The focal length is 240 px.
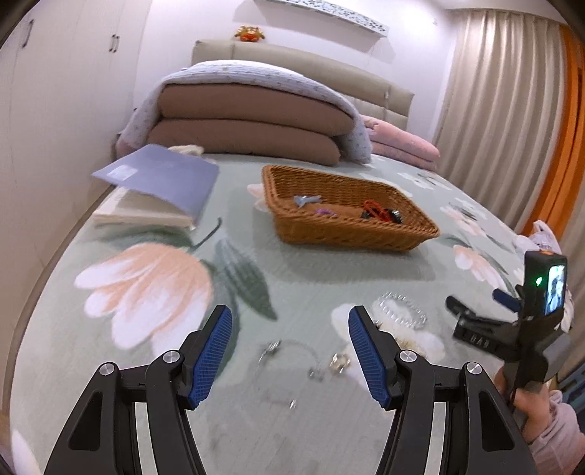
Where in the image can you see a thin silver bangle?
(292, 350)

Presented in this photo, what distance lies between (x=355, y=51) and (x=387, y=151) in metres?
1.145

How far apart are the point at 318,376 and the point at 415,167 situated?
1595mm

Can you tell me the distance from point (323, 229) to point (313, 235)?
0.72 inches

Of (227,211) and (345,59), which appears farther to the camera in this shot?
(345,59)

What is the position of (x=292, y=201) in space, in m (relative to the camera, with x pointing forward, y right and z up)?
(0.430, -0.001, 0.066)

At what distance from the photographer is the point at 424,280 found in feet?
1.094

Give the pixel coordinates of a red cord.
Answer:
(376, 209)

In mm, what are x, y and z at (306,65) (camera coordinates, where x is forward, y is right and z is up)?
(1474, 106, 1331)

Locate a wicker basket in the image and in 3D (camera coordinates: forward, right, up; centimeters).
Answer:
(350, 230), at (31.9, 7.9, 1.0)

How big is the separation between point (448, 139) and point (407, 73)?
79.2 centimetres

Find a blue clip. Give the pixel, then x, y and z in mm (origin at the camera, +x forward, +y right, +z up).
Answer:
(307,199), at (419, 26, 67)

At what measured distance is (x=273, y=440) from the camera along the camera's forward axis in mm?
126

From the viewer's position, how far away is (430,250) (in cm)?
42.2

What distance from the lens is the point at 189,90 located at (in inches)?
20.96

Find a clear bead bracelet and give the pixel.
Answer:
[402,311]

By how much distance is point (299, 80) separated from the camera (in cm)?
63.1

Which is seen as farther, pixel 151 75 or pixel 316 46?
pixel 316 46

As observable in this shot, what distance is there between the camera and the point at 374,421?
147 mm

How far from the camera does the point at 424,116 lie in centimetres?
205.1

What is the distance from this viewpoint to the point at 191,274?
0.819 feet

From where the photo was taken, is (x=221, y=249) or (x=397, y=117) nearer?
(x=221, y=249)

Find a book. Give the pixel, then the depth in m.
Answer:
[158, 189], 0.310 m
